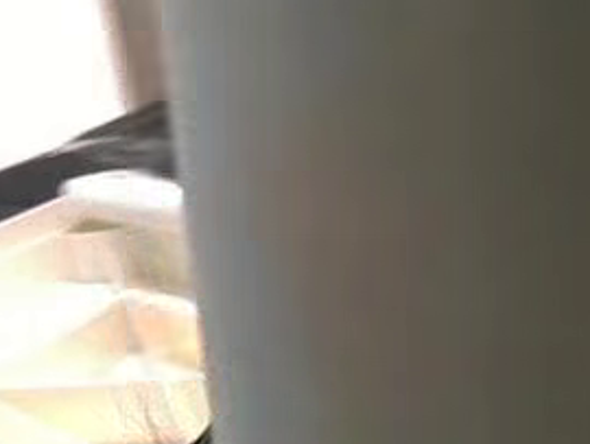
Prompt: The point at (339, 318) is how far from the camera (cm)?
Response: Looks like 4.8 cm.

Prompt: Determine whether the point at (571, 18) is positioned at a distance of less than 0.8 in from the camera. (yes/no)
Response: no

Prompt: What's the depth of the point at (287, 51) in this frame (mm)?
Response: Depth: 44 mm.

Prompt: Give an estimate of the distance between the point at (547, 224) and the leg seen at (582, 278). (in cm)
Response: Looks like 0.3 cm.

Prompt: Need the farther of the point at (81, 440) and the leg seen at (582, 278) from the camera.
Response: That's the point at (81, 440).

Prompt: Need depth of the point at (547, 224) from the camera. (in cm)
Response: It's about 4.2 cm away.

